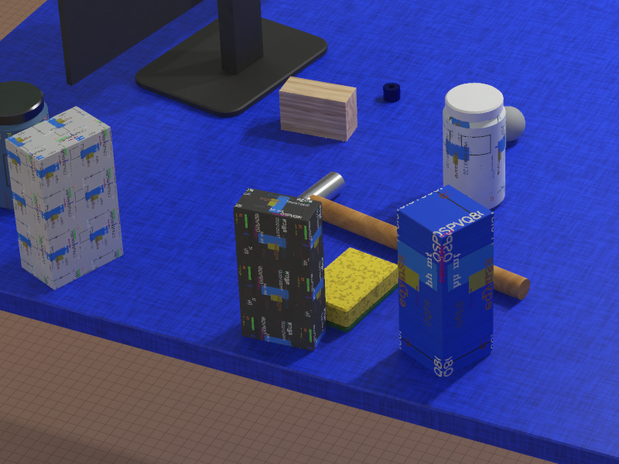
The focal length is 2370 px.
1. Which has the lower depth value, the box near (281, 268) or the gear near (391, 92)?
box
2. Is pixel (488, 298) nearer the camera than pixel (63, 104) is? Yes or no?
Yes.
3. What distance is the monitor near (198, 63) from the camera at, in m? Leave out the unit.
3.05
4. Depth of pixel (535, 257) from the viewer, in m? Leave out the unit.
2.68
